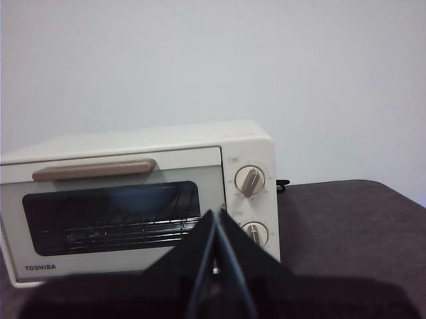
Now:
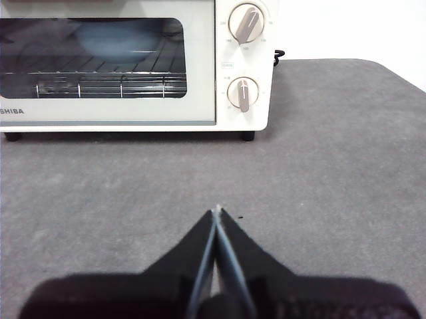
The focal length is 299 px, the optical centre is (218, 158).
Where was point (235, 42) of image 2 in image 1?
[242, 195]
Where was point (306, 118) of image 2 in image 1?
[319, 248]
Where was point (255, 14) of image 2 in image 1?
[256, 175]
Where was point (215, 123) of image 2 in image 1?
hidden
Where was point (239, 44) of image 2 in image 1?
[246, 197]
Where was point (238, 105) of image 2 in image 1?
hidden
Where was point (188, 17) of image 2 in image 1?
[200, 179]
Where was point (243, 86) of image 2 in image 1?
[253, 232]
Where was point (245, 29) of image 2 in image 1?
[249, 186]
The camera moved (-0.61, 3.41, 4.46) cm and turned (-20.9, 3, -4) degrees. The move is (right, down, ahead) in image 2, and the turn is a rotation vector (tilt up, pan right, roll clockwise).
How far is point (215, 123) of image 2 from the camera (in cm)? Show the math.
Match in image 1: hidden, so can't triangulate
Depth ≈ 37.6 cm
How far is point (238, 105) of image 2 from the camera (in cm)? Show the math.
Match in image 1: hidden, so can't triangulate
Depth ≈ 35.7 cm
